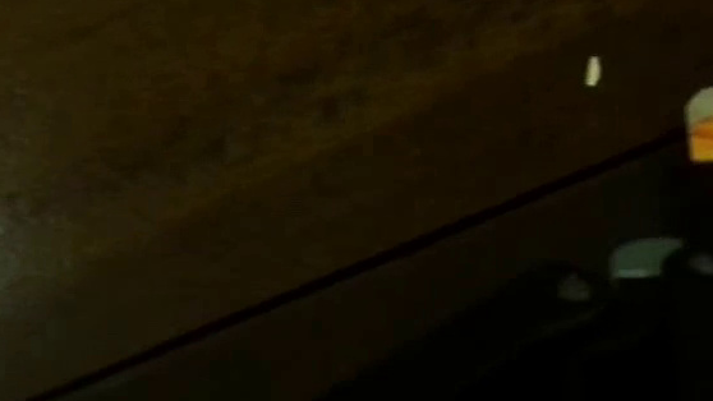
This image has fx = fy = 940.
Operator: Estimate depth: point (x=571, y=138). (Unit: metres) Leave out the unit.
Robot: 0.276
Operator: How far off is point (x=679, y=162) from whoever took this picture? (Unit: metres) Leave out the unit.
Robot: 0.263
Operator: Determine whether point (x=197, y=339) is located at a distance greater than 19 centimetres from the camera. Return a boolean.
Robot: true
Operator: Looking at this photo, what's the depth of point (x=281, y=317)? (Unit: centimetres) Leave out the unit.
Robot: 33.2
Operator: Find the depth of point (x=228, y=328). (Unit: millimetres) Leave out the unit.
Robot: 342
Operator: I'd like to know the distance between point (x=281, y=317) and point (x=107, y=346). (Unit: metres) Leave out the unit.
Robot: 0.071
